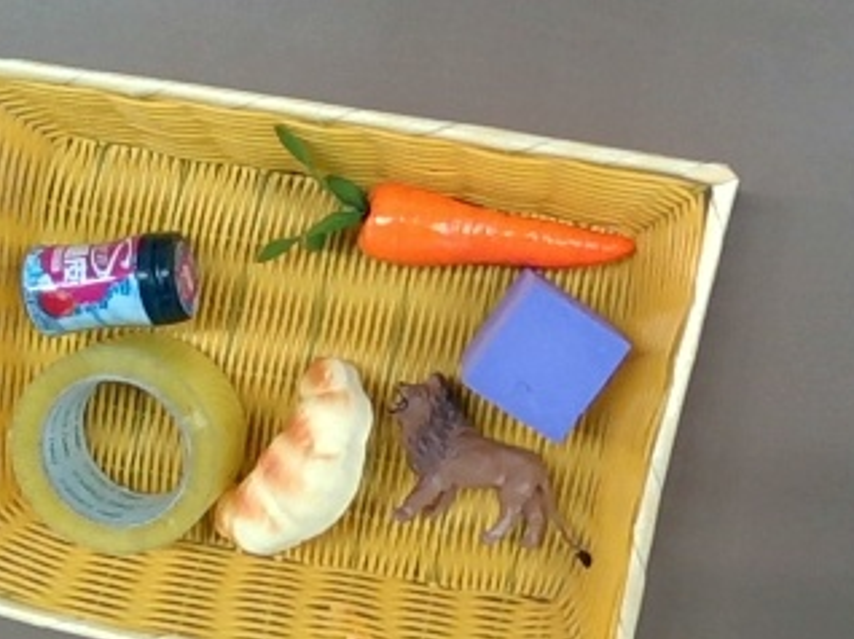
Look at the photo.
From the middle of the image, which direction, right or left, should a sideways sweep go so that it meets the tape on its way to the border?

left

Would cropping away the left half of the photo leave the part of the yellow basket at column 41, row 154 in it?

no

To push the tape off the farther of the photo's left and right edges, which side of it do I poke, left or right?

left

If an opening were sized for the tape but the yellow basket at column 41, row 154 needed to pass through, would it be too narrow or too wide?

too narrow

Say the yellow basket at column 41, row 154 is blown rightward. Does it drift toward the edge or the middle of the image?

the middle

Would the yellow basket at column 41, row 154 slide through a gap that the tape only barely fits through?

no

